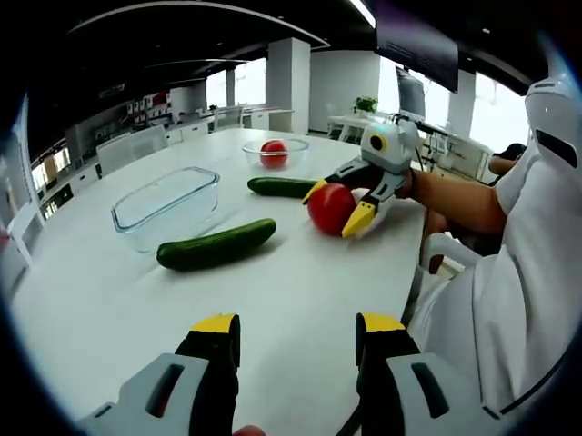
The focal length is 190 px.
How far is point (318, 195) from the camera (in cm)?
25.0
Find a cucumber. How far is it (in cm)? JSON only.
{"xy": [213, 250], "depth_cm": 20.7}
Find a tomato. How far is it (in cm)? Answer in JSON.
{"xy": [332, 203], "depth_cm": 24.1}
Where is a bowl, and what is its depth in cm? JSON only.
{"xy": [168, 209], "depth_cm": 22.1}
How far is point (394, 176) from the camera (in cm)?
25.7
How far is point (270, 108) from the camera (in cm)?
362.9
